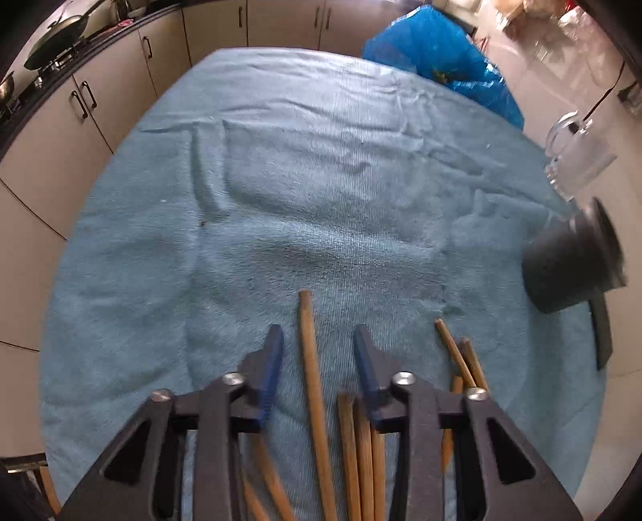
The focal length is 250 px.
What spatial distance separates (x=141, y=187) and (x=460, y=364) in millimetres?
271

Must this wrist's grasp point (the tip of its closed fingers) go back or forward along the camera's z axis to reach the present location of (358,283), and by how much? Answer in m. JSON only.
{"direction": "forward", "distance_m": 0.020}

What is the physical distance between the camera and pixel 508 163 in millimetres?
237

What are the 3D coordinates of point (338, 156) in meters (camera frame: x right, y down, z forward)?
(0.016, -0.091, 0.187)

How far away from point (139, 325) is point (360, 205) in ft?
0.558

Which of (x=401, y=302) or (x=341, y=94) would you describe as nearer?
(x=401, y=302)

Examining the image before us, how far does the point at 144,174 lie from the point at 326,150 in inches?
6.17

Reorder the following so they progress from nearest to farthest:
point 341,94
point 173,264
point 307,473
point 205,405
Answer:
point 205,405 → point 307,473 → point 173,264 → point 341,94

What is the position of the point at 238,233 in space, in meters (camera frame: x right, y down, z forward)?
(-0.052, -0.022, 0.151)

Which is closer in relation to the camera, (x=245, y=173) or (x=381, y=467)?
(x=381, y=467)

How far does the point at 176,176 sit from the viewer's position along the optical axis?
0.161m

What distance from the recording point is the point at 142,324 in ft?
0.398

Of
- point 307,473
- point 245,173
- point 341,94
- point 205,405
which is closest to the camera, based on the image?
point 205,405

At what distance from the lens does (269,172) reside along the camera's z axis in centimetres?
17.2

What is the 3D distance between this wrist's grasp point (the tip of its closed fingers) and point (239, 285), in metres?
0.053

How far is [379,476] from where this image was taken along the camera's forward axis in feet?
0.346

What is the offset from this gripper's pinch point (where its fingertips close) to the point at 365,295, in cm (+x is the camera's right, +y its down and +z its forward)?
(2.9, -1.8, 1.8)

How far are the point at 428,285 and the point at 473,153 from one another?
193 millimetres

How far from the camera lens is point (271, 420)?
115 millimetres

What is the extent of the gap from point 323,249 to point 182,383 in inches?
4.72

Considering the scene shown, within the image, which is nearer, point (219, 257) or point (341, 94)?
point (219, 257)

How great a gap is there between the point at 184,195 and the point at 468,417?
0.203m

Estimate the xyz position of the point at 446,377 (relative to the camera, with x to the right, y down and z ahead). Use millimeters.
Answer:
(84, 72, 135)

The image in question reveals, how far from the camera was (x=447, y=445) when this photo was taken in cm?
11.1

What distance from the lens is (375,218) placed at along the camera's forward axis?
170mm

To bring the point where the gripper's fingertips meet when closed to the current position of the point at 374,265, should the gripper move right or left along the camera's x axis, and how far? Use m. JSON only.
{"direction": "right", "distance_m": 0.036}

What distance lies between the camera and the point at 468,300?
0.515ft
